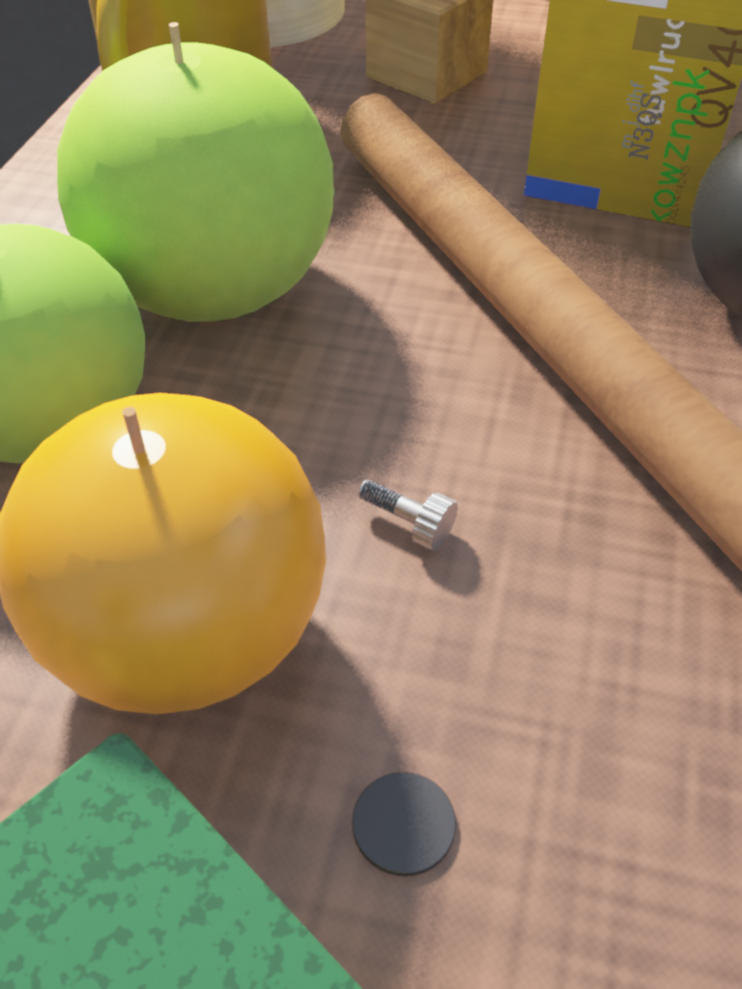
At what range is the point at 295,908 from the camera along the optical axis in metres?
0.191

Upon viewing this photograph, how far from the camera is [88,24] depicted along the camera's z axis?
2536 millimetres

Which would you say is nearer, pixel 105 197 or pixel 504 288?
pixel 105 197

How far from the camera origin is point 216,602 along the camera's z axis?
0.591 feet

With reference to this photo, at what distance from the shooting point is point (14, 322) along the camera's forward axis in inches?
9.03

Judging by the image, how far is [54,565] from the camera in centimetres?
17.9

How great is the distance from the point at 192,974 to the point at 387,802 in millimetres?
62

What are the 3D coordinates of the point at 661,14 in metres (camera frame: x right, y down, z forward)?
(0.092, -0.152, 0.301)

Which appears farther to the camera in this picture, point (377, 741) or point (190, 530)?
point (377, 741)

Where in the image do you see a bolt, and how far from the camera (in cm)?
(424, 517), 24.2 cm

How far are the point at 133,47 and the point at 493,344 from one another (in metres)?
0.184

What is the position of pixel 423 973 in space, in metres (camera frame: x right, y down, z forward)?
(0.010, 0.092, 0.183)

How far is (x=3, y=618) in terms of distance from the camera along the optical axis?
0.237m

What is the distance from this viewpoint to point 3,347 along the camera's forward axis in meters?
0.229

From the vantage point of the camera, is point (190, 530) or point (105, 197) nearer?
point (190, 530)

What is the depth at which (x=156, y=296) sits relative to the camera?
281mm

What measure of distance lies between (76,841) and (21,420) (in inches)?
4.43
